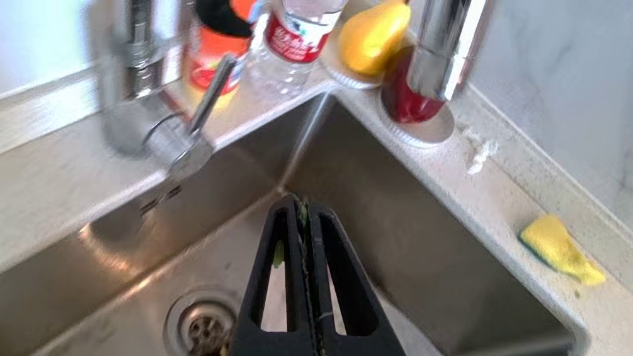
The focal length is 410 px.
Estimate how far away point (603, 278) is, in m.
0.44
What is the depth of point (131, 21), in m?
0.26
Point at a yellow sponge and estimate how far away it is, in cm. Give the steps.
Location: (560, 249)
Edge pixels: (531, 222), (594, 285)
Span in the image = √((594 - 531)² + (285 - 222)²) = 89 px
Physical span ≈ 9.4 cm
Depth = focal length · physical span / span in the image = 410 · 9.4 / 89 = 43.3 cm
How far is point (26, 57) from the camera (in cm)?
29.1
